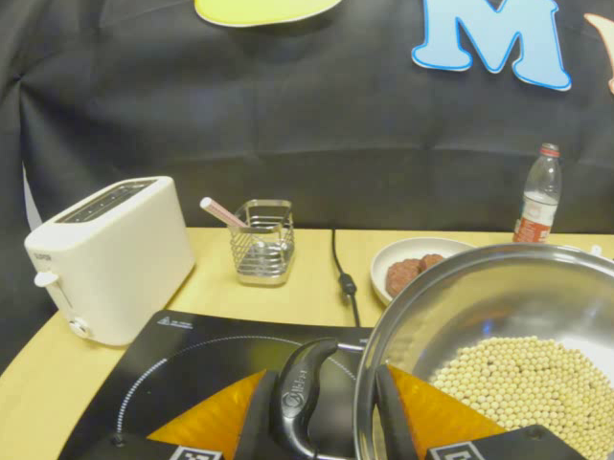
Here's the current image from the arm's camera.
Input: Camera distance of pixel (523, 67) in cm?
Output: 40.8 cm
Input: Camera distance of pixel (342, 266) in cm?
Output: 48.5 cm
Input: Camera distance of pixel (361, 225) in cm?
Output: 59.9 cm
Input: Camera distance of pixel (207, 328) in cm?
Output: 28.9 cm
